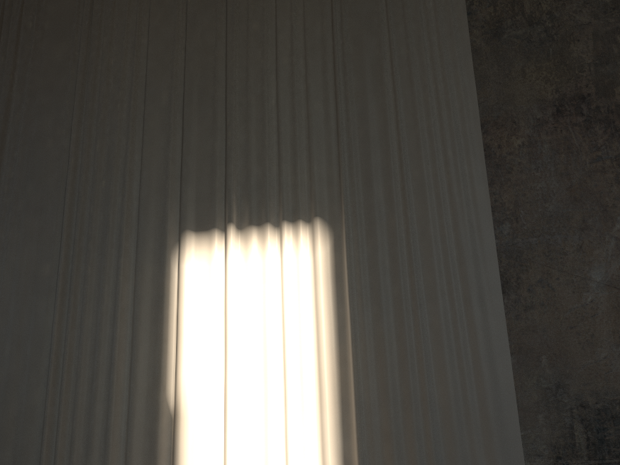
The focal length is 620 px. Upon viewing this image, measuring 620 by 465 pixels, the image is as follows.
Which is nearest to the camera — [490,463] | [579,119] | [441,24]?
[490,463]

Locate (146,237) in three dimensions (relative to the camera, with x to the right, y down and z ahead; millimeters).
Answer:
(-1975, 58, 7534)

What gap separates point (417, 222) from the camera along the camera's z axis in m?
7.09

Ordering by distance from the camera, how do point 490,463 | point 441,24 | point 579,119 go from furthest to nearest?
point 441,24 > point 579,119 > point 490,463

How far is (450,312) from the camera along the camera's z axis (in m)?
6.58

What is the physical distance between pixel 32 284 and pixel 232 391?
2.98m

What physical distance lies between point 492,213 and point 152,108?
4473 mm

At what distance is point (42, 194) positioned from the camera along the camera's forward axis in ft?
26.5

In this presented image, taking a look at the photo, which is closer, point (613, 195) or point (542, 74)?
point (613, 195)

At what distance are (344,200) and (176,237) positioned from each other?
6.79ft

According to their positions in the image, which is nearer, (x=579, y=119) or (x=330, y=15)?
(x=579, y=119)

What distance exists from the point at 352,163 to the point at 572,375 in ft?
11.0

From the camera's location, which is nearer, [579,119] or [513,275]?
[513,275]

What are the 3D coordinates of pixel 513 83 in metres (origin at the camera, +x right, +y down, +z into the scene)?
(2.40, -1.74, 7.70)

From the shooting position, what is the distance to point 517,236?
695 cm

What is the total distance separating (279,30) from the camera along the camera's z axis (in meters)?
8.39

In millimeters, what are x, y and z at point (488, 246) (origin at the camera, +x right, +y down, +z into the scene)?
(1924, 156, 6806)

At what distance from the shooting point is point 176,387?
6712 mm

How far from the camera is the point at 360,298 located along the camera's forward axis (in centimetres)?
680

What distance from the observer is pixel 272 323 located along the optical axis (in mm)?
6848

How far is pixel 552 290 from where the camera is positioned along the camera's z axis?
262 inches

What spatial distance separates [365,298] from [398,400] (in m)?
1.16

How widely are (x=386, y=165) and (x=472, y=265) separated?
1559mm
